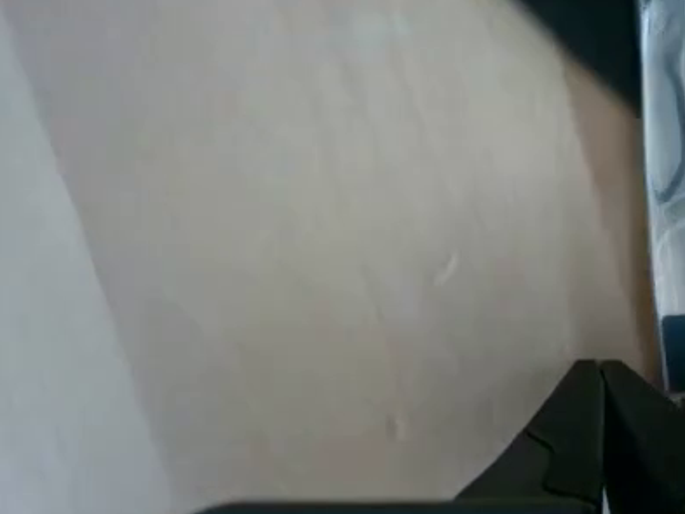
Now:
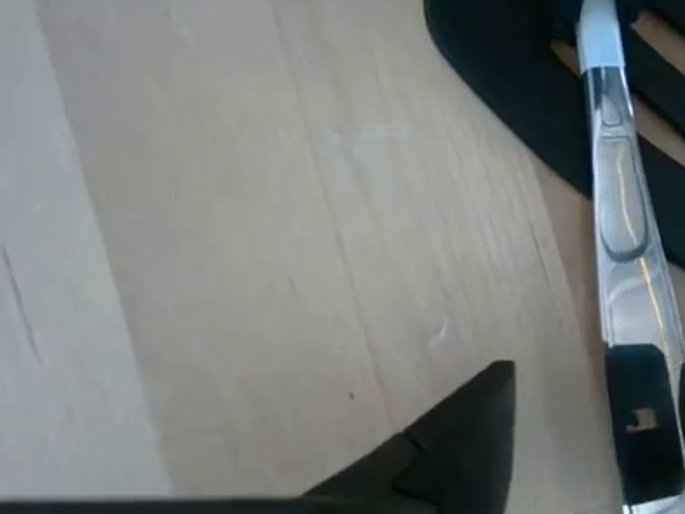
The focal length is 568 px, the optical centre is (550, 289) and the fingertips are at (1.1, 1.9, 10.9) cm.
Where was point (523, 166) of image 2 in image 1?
[547, 60]
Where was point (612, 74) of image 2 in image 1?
out of view
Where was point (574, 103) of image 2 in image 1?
out of view
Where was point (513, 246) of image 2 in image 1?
[534, 160]
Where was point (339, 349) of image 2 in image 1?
[332, 286]
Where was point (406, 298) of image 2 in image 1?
[409, 225]
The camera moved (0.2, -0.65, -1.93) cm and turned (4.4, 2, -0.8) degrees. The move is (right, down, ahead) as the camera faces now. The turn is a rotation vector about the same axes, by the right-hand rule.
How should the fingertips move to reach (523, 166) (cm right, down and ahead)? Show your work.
In image 1: (547, 60)
Lens distortion: small
Corrected for the turn = (547, 60) rotated by (-4.4, -2, 0.8) degrees = (530, 109)
Shift in y = 109 - 166 = -57 px
Pixels from centre = 109 - 289 = -180 px
Depth = (focal length * move down - pixels from centre * move ahead) / shift = (568 * (-0.65) - (-180) * (-1.93)) / (-57) = (-369.2 - 347.4) / (-57) = -716.6 / (-57) = 12.6 cm
Right of the camera = (x - centre x) * depth / focal length = (523 - 550) * 12.6 / 568 = -0.6 cm
Down from the camera = (y - centre y) * depth / focal length = (166 - 289) * 12.6 / 568 = -2.7 cm
Offset = (right, down, depth) - fingertips = (-0.6, -2.7, 12.6) - (1.1, 1.9, 10.9) = (-1.7, -4.6, 1.7) cm
Would the fingertips close on that exact spot? no
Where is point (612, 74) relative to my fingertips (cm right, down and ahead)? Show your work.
In image 1: out of view, so can't triangulate
Depth: about 12.7 cm
Right of the camera = (x - centre x) * depth / focal length = (612 - 550) * 12.7 / 568 = 1.4 cm
Down from the camera = (y - centre y) * depth / focal length = (74 - 289) * 12.7 / 568 = -4.8 cm
Offset = (right, down, depth) - fingertips = (1.4, -4.8, 12.7) - (1.1, 1.9, 10.9) = (0.3, -6.7, 1.8) cm
Would the fingertips close on that exact spot? no
